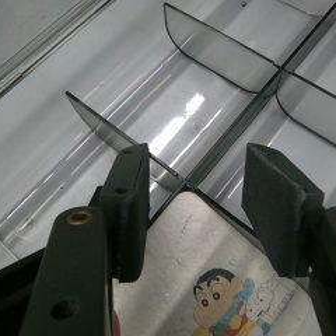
Query: Guess how far the cartoon-printed card near <209, 273> is from the lens.
Result: 9.2 centimeters
Query: How far does the surface at <291, 131> lie from the point of view of this shot?
Result: 13.2 centimeters
Query: What's the camera's distance to the surface at <158, 280>?
Result: 9.0 centimeters
Query: Which is further into the scene, the surface at <202, 109> or the surface at <293, 234>?
Result: the surface at <202, 109>
Query: What depth does the camera see the surface at <48, 81> at?
Result: 15.3 centimeters
Query: Tell me how far into the scene the surface at <35, 70> sits, measured from the camera.
Result: 15.6 centimeters
Query: How much distance separates the camera from the surface at <319, 115>?
Result: 13.2 centimeters
